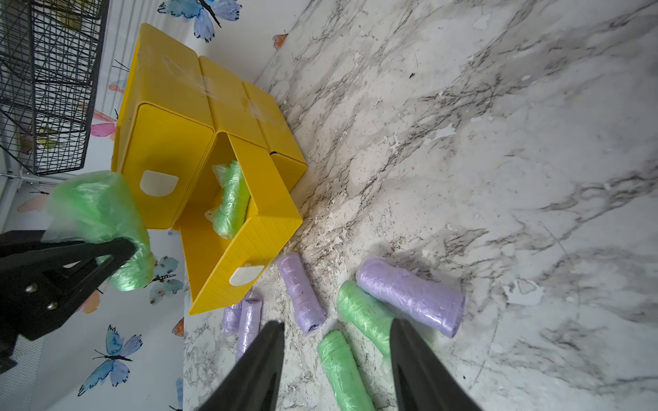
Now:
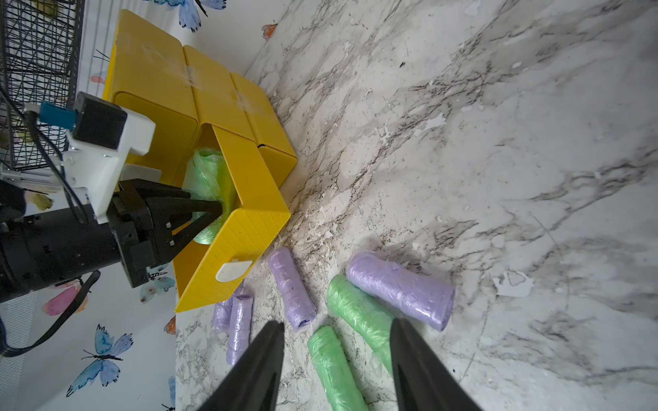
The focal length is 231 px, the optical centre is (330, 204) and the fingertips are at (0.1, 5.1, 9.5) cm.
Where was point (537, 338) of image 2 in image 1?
[548, 347]
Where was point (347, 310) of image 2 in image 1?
[357, 315]
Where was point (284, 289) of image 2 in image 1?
[294, 293]
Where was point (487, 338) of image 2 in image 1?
[498, 345]
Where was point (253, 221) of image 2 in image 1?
[266, 227]
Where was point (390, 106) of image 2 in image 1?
[400, 116]
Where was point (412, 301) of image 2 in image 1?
[423, 307]
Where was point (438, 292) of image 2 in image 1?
[449, 299]
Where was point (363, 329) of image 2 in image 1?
[373, 334]
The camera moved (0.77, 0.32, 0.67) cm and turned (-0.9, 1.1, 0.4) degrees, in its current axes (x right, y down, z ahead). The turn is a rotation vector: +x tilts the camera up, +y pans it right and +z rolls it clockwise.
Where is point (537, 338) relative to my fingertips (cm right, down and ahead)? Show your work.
Same point in image 1: (548, 347)
Lens distortion: small
With the camera's turn undone = (548, 347) rotated by (0.9, -1.1, -0.4) degrees = (539, 338)
Disparity in x = 539 − 537 = 2 px, too small to triangulate
Estimated depth ≈ 17.0 cm
Right of the camera ≈ 15.3 cm
Down from the camera ≈ 9.3 cm
From the fingertips = (right, down, depth) − fingertips = (15.3, 9.3, 17.0) − (0.1, 5.1, 9.5) = (15.2, 4.2, 7.5) cm
Between the fingers? no
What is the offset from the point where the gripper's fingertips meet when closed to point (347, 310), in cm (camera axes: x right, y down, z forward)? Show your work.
Same point in image 1: (357, 315)
Lens distortion: small
With the camera's turn undone = (357, 315) rotated by (0.9, -1.1, -0.4) degrees = (353, 310)
Disparity in x = 353 − 347 = 6 px, too small to triangulate
Estimated depth ≈ 24.8 cm
Right of the camera ≈ 1.9 cm
Down from the camera ≈ 10.6 cm
From the fingertips = (right, down, depth) − fingertips = (1.9, 10.6, 24.8) − (0.1, 5.1, 9.5) = (1.8, 5.5, 15.3) cm
Between the fingers? no
